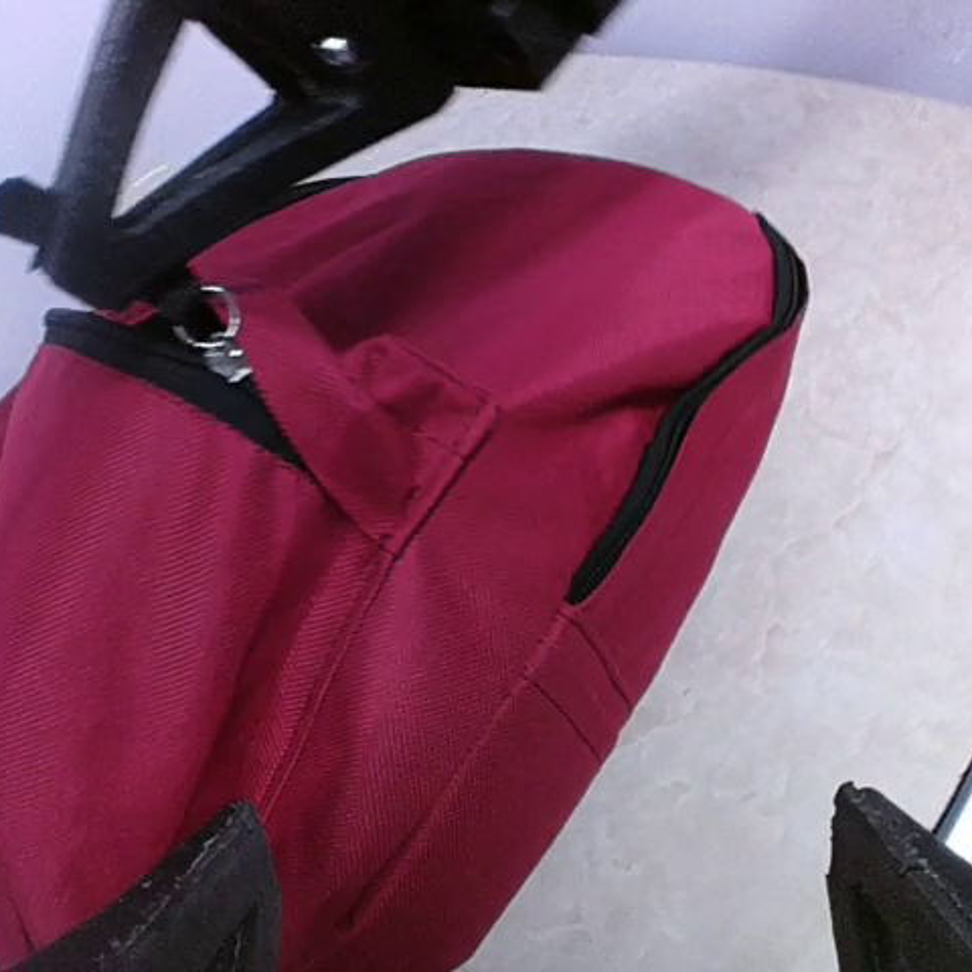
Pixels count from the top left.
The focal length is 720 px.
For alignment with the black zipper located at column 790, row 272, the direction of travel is right.
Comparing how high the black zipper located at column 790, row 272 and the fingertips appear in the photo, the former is higher.
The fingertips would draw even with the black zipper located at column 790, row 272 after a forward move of 17.5 cm.
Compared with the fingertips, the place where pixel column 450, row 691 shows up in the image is higher.
